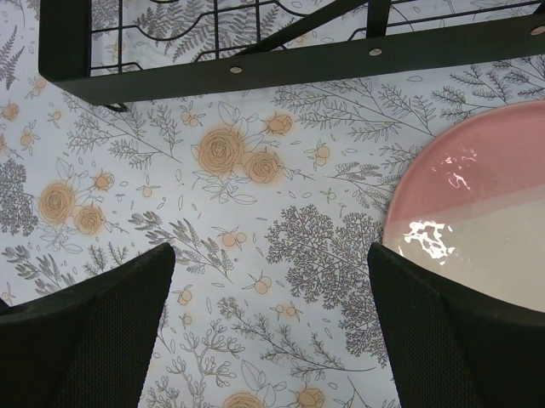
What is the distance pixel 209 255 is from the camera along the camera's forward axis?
0.928 ft

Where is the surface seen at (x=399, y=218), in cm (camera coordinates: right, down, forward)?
(9.4, 0.8, 24.6)

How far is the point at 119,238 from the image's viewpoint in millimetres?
302

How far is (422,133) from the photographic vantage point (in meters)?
0.26

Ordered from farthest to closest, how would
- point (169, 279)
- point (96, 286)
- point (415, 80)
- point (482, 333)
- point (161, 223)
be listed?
point (161, 223), point (415, 80), point (169, 279), point (96, 286), point (482, 333)

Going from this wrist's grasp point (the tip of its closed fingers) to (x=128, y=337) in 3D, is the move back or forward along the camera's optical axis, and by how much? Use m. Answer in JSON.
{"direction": "back", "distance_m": 0.048}

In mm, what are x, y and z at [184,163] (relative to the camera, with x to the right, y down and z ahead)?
(-78, -39, 297)

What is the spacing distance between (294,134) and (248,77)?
0.194 feet

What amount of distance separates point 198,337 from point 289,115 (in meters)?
0.20

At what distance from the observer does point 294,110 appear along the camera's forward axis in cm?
28.1

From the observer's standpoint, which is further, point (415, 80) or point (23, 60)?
point (23, 60)

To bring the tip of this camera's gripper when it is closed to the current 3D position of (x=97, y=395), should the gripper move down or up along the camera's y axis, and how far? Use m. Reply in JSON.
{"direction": "down", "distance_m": 0.029}

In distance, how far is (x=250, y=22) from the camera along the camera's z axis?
0.30 m

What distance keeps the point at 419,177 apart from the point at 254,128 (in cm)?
13.8

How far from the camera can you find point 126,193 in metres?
0.30

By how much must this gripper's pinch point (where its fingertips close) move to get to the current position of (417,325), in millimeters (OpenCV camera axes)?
(43, 15, -54)

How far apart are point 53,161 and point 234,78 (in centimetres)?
20.8

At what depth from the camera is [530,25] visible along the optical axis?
0.20 metres

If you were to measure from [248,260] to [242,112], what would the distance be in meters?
0.13

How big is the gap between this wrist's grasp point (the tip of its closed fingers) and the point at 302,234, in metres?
0.12

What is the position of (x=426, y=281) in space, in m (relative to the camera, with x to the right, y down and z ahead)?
(0.044, 0.021, 0.096)

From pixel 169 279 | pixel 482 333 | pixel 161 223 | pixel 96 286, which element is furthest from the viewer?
pixel 161 223

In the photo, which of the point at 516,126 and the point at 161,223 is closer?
the point at 516,126

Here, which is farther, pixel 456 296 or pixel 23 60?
pixel 23 60

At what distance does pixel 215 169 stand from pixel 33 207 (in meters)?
0.19

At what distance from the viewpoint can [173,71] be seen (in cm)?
23.5

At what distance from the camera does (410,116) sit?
26.1 cm
